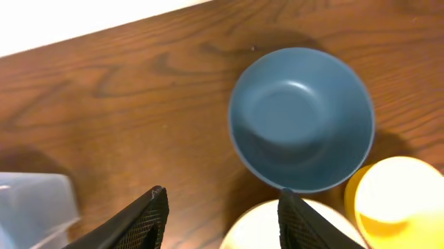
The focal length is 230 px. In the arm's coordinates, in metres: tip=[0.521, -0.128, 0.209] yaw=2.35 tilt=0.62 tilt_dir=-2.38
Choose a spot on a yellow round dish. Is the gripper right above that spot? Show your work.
Yellow round dish: pixel (402, 201)
Going straight down, the gripper lands at: (219, 178)
Offset right in the image ≈ 0.253 m
Offset up in the image ≈ -0.028 m
Image right, in the arm's axes = (cos(yaw), sin(yaw)) = (cos(2.35), sin(2.35)) = (-0.703, 0.711)
Image up, in the arm's axes = (-sin(yaw), cos(yaw)) = (-0.711, -0.703)
Move = offset right × image right + offset up × image up = 0.253 × (-0.703, 0.711) + (-0.028) × (-0.711, -0.703) = (-0.158, 0.200) m
Target = tip + move = (0.521, -0.128) + (-0.158, 0.200) = (0.363, 0.072) m
Distance to move = √((-0.158)² + 0.200²) = 0.255 m
Lined up (within 0.02 m)? 0.255 ≥ 0.02, so no
